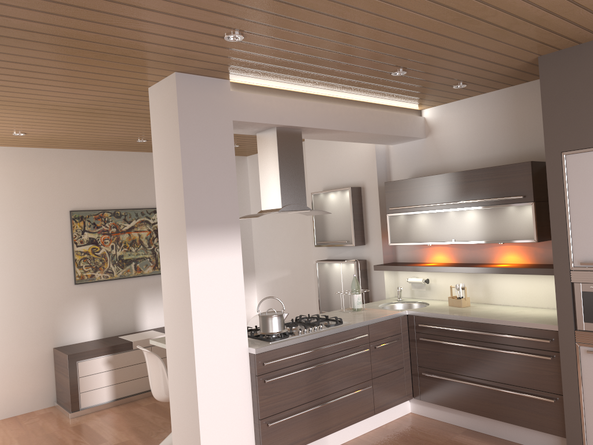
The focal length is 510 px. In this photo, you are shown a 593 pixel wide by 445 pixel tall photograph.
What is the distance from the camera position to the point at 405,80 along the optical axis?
12.4ft

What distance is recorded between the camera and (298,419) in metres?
3.58

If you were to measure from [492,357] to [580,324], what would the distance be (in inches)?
28.5

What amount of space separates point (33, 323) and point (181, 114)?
10.9 ft

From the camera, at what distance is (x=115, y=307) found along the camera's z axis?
19.1 ft

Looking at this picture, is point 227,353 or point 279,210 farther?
point 279,210

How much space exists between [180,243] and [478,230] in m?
2.36

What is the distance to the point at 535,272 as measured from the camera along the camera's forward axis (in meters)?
3.79

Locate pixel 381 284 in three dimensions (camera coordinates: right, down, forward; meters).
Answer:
(0.85, 0.62, 5.14)

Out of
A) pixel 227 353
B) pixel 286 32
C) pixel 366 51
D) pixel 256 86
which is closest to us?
pixel 286 32

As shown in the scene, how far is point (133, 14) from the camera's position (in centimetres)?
233

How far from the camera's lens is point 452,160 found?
4622mm

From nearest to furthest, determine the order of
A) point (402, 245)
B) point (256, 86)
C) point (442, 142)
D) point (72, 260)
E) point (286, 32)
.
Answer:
point (286, 32)
point (256, 86)
point (442, 142)
point (402, 245)
point (72, 260)

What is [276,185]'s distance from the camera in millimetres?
3805

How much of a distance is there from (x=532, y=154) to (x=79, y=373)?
457 centimetres

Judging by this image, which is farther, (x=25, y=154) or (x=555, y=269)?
(x=25, y=154)

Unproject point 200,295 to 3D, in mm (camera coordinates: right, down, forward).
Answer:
(-602, 460, 3226)

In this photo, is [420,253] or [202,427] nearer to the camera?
[202,427]

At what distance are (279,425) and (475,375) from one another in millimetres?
1566

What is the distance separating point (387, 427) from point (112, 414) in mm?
2645

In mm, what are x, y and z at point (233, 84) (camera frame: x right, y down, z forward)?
(-432, -937, 3499)

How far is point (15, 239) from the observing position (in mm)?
5209

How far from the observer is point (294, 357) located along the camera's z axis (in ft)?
11.8
